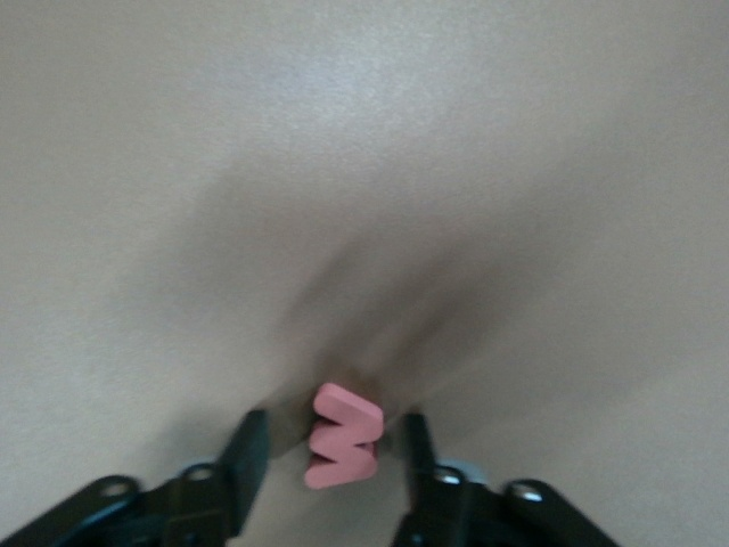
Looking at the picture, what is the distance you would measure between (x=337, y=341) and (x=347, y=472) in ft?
0.149

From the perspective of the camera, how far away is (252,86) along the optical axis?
0.134m

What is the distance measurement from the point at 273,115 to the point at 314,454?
116mm

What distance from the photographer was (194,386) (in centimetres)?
15.3

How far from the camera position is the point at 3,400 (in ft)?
0.508

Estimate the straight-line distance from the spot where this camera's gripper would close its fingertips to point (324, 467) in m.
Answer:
0.015

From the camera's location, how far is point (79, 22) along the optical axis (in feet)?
0.430

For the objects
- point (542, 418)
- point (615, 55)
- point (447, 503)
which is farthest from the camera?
point (542, 418)

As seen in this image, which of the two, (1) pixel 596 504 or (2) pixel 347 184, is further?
(1) pixel 596 504

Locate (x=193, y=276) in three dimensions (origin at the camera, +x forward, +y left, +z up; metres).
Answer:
(0.146, 0.058, 0.000)

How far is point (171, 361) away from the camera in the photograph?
152 millimetres

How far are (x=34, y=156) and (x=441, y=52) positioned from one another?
0.431 ft

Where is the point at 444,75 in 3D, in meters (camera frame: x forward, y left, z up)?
(0.133, -0.024, 0.061)

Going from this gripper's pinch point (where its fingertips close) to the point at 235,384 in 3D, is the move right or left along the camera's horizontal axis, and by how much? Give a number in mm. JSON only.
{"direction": "left", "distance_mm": 35}

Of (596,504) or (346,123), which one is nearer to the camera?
(346,123)

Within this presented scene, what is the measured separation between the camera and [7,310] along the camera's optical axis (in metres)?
0.148

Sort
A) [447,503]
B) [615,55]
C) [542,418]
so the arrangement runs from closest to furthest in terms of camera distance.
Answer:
[447,503]
[615,55]
[542,418]

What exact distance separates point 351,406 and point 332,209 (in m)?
0.065

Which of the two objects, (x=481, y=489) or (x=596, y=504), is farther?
(x=596, y=504)

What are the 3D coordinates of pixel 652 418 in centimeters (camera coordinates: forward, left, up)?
(15.5, -10.1, -5.1)

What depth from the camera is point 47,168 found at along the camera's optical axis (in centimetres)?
13.9

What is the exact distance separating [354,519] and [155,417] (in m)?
0.082

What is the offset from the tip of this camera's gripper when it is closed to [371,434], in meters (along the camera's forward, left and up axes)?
(-0.016, -0.012, 0.006)

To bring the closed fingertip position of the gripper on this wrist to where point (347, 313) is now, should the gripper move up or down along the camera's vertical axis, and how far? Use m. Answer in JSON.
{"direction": "up", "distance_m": 0.047}

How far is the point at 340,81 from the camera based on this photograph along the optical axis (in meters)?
0.134

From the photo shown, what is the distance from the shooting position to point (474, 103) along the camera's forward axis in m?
0.135

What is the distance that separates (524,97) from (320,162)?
0.216 ft
